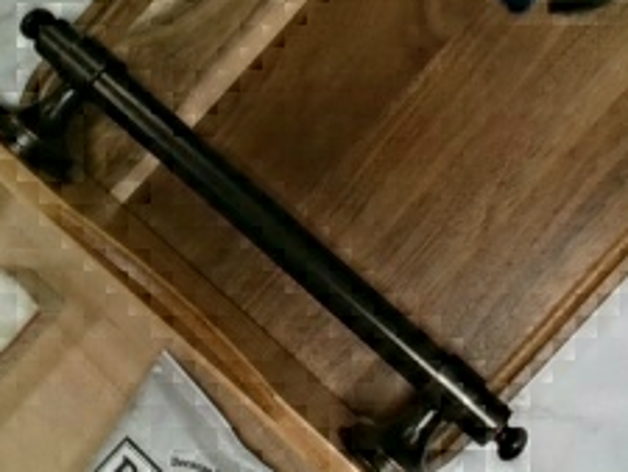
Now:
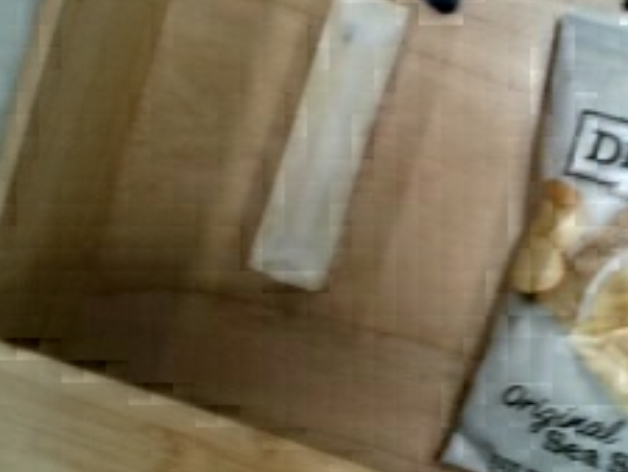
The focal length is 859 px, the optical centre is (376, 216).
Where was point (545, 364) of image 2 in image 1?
out of view
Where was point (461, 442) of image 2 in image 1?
out of view
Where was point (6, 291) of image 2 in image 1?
out of view
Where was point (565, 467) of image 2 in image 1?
out of view
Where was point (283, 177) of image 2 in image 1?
out of view
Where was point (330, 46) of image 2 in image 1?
out of view
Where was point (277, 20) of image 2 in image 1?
out of view
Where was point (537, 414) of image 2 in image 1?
out of view
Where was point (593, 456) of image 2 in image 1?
out of view
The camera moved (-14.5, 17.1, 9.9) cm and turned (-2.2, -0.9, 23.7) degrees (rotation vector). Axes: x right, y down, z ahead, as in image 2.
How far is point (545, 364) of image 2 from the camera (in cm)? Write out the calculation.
Same point in image 1: out of view, so can't triangulate
Estimated depth: about 31.9 cm
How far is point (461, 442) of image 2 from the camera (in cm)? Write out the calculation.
Same point in image 1: out of view, so can't triangulate
Estimated depth: about 34.0 cm
